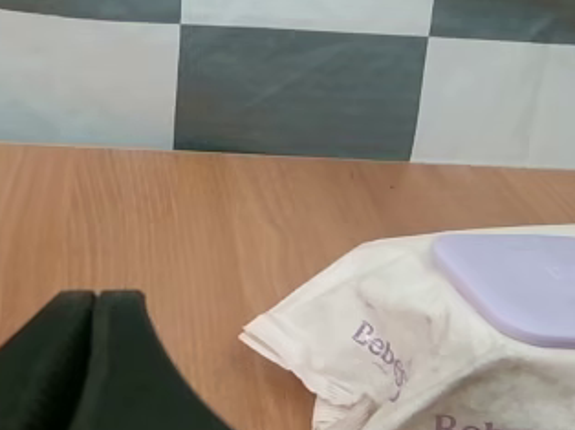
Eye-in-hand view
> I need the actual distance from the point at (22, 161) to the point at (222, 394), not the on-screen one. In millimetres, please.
approx. 208 mm
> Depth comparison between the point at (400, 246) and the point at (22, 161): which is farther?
the point at (22, 161)
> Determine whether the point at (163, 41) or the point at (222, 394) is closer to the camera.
the point at (222, 394)
